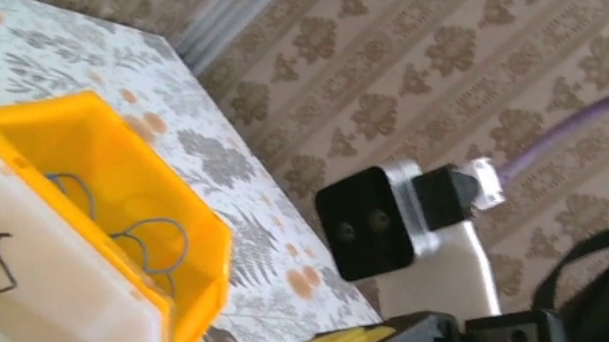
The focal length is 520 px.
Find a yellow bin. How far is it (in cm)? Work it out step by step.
Location: (70, 134)
Endpoints: (41, 101), (207, 327)
Size in the image = sqrt((207 - 41)**2 + (327 - 101)**2) = 280 px
Actual size ~ 18.1 cm
Depth = focal length * actual size / size in the image = 520 * 18.1 / 280 = 33.6 cm
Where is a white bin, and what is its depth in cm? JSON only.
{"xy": [75, 329], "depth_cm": 28.0}
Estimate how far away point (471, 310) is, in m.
0.200
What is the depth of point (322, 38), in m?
0.741
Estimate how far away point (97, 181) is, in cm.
38.3
